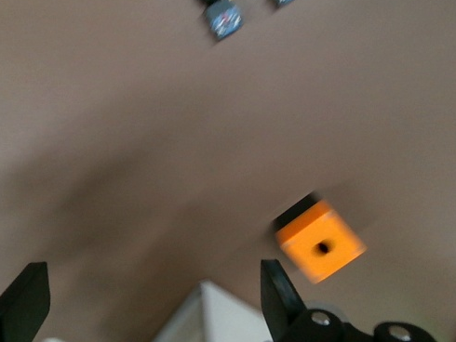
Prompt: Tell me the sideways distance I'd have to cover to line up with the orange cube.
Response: Right by 18.6 centimetres.

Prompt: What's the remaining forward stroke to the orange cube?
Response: Roughly 28.4 centimetres.

